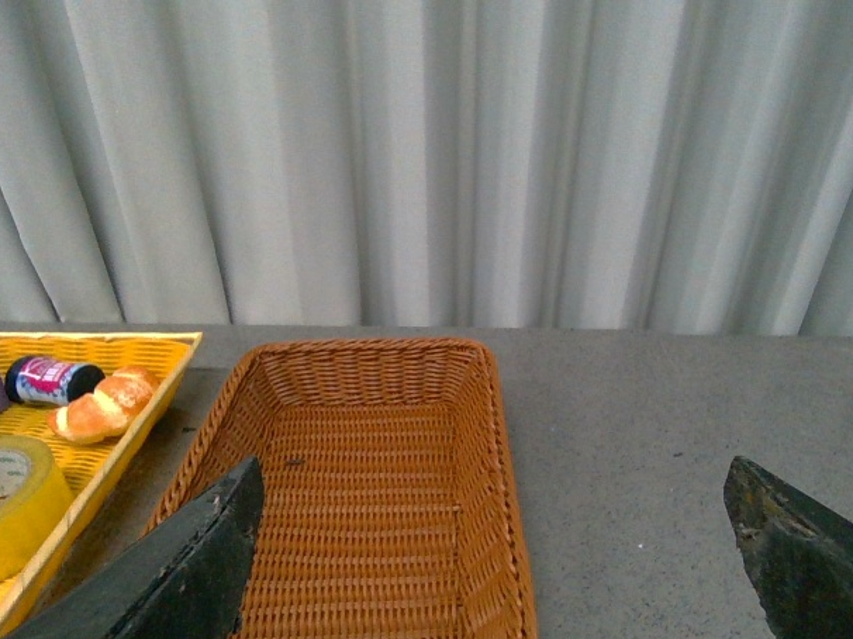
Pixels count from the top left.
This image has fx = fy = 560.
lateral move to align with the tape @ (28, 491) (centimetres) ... left 29.2
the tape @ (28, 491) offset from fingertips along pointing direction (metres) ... 0.205
